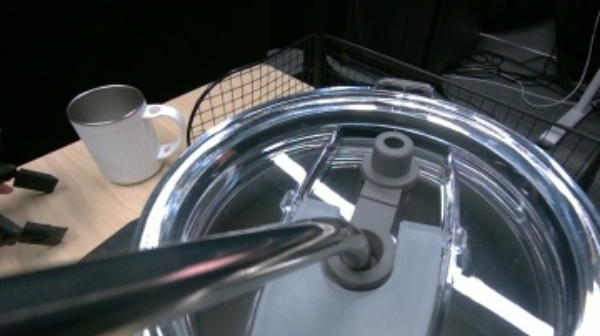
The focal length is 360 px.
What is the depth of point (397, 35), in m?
1.655
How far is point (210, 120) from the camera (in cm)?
57.2
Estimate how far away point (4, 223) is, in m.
0.358
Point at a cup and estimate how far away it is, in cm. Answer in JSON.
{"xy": [134, 158], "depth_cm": 44.4}
